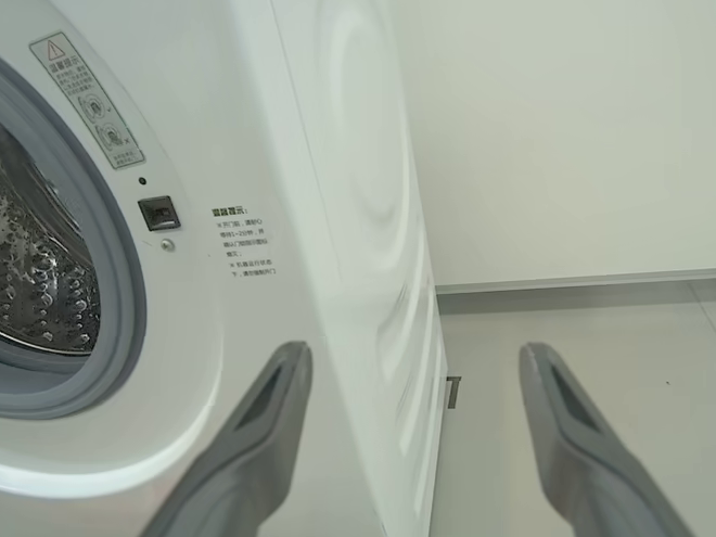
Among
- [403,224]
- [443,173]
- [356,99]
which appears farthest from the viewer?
[443,173]

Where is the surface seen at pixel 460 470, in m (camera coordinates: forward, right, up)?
(0.659, 0.129, -0.257)

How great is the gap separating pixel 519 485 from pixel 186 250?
49.2 cm

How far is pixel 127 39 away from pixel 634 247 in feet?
2.629

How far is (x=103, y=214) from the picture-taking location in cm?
33.5

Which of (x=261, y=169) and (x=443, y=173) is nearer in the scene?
(x=261, y=169)

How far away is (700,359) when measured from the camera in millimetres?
752

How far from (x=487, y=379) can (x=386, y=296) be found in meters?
0.411

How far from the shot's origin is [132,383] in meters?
0.404

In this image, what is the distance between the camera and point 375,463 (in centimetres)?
39.8

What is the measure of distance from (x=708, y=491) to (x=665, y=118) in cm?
49.5

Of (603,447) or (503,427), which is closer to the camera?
(603,447)

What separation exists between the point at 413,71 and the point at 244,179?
56.4 cm

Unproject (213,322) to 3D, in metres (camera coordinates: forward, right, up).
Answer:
(0.351, -0.094, -0.035)

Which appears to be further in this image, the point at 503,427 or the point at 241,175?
the point at 503,427

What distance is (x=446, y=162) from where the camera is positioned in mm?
843

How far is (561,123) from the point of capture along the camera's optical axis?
2.531 feet

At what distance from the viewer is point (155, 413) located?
1.352ft

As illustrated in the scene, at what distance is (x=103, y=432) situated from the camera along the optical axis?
1.431ft

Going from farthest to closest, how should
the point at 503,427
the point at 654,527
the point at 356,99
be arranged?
the point at 503,427
the point at 356,99
the point at 654,527

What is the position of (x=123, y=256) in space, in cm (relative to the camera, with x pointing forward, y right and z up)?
(34.7, -14.8, 0.7)

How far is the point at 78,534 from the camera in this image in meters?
0.481

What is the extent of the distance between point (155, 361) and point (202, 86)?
0.206m
